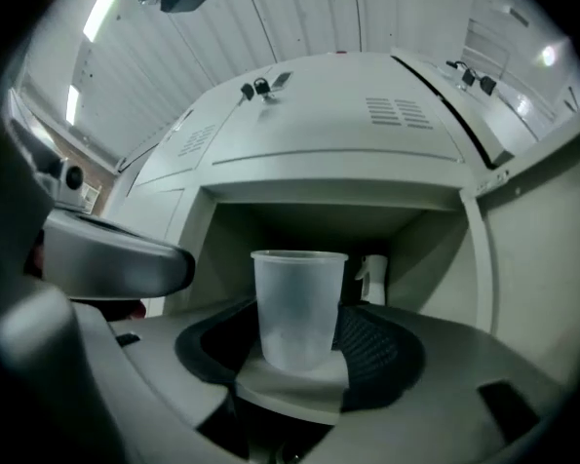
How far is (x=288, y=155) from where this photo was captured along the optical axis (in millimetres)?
122

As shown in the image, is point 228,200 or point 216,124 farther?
point 216,124

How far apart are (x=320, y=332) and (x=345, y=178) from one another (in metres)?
0.10

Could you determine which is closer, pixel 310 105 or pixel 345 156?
pixel 345 156

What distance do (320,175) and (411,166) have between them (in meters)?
0.07

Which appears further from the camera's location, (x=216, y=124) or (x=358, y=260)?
(x=358, y=260)

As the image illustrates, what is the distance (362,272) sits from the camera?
0.906 feet

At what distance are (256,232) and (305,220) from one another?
102mm

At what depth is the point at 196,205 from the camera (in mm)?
141

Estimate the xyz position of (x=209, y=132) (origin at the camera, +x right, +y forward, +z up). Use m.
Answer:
(-0.132, 0.193, 0.159)

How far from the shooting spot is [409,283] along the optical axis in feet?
0.58

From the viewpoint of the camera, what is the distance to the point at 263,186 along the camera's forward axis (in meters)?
0.13

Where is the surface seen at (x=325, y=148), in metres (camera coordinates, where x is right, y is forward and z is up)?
(0.029, 0.113, 0.071)

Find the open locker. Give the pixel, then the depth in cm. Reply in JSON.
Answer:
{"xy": [321, 225], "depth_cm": 26.7}

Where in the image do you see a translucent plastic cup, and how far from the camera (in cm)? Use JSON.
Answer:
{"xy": [298, 292], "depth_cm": 7.5}

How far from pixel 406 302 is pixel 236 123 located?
14.53 inches

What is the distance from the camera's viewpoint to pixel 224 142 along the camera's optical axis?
16.2cm

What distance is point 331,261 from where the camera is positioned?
77 millimetres

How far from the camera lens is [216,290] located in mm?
198

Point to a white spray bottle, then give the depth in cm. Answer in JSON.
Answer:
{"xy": [373, 276], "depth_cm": 26.5}
